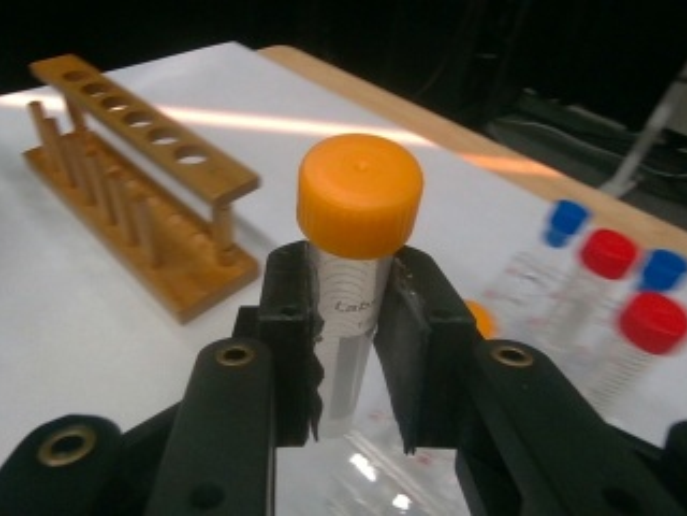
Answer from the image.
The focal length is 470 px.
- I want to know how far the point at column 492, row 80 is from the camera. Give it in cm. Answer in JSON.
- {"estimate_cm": 163.5}
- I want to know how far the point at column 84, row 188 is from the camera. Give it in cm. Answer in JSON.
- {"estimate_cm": 32.9}
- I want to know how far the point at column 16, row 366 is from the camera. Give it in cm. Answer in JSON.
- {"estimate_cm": 25.4}
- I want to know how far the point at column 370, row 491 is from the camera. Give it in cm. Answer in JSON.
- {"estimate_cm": 18.9}
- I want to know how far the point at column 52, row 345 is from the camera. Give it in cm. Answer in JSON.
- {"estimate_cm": 26.8}
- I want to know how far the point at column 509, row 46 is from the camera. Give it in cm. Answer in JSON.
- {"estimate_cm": 152.3}
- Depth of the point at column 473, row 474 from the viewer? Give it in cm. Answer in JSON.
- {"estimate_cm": 7.4}
